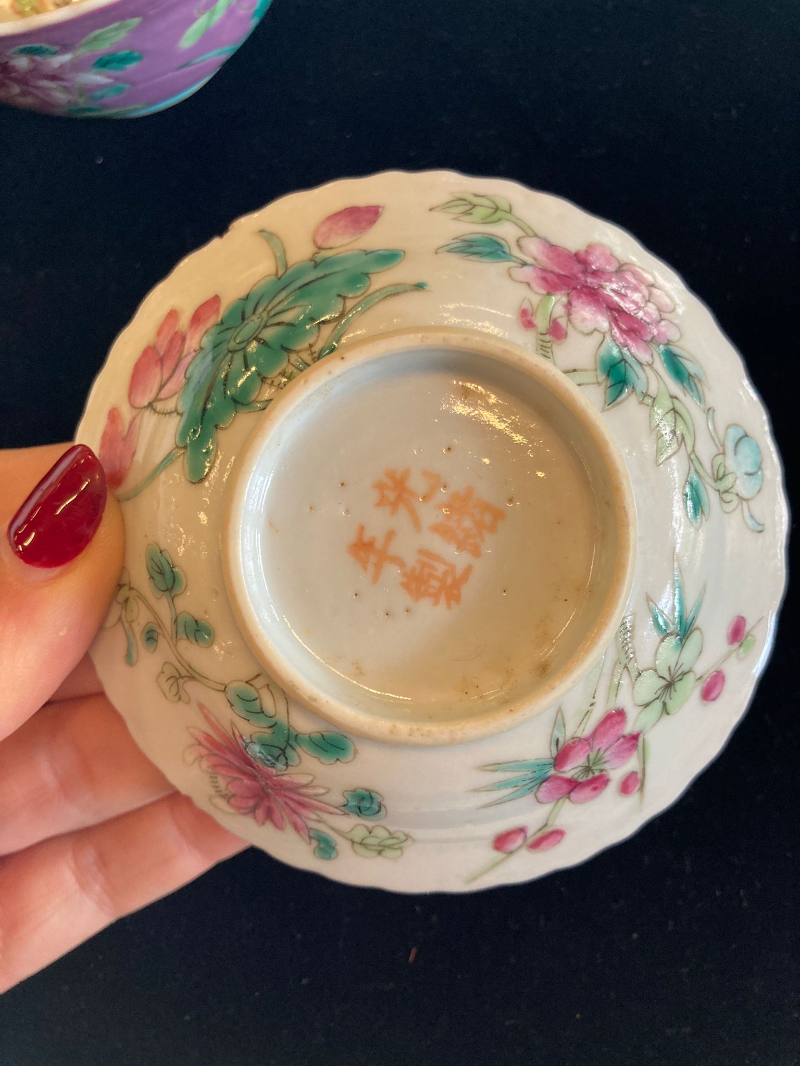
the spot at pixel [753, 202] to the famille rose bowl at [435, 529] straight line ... 10.8 centimetres
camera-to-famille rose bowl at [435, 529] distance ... 12.6 centimetres
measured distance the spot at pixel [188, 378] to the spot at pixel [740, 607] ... 8.3 centimetres
